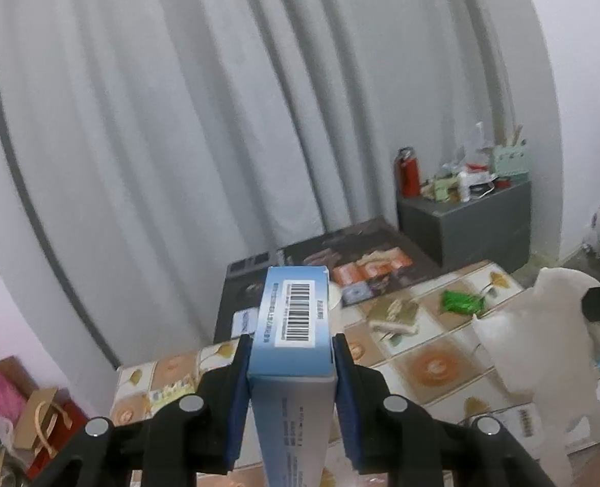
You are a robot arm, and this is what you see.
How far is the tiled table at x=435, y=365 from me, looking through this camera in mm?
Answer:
It's 369 millimetres away.
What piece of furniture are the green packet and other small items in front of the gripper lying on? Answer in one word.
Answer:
Table
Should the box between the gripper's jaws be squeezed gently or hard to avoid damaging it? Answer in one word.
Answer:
Gently
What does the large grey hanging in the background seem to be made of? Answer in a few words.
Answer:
Fabric or cloth
